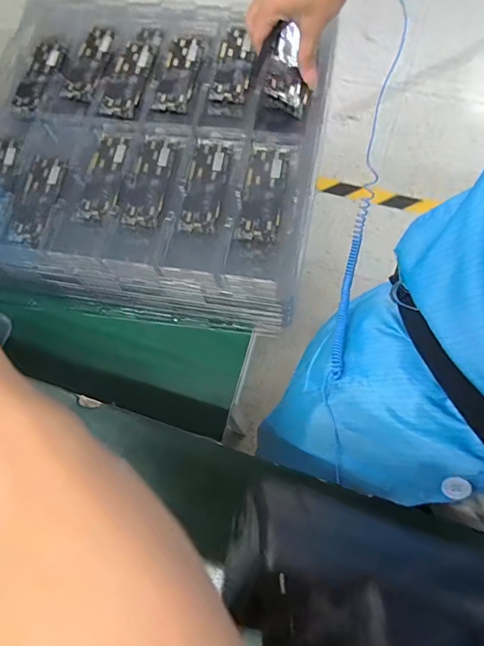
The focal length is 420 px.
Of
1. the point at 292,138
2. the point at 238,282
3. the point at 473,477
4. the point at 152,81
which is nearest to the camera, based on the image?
the point at 473,477

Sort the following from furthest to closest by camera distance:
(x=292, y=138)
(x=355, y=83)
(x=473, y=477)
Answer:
(x=355, y=83)
(x=292, y=138)
(x=473, y=477)

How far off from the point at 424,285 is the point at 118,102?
1.482 ft

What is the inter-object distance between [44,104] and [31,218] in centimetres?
16.3

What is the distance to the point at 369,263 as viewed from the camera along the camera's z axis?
3.518 ft

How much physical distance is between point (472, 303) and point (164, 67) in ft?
1.62

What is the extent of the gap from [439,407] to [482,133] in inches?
44.40

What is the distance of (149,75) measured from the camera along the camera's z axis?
0.57 metres

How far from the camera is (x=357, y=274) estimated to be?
3.471 feet

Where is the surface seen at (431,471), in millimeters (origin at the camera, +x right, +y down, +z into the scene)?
(147, 115, 321)

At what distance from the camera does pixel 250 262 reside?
48.7 cm

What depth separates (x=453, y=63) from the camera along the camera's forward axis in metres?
1.20

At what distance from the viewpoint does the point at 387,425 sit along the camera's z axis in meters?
0.33

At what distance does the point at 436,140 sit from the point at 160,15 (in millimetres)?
861

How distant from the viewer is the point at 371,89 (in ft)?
4.24

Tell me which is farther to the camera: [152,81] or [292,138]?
[152,81]

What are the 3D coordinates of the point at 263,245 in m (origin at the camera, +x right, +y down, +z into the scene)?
(0.024, -0.088, 0.484)

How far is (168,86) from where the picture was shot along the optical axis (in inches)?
21.88

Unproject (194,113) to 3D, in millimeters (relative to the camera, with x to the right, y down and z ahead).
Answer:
(-60, -262, 544)

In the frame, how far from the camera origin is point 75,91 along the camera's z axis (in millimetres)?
564

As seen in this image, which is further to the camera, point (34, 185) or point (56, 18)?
point (56, 18)

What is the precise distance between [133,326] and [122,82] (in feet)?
1.04

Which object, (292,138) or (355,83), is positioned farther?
(355,83)
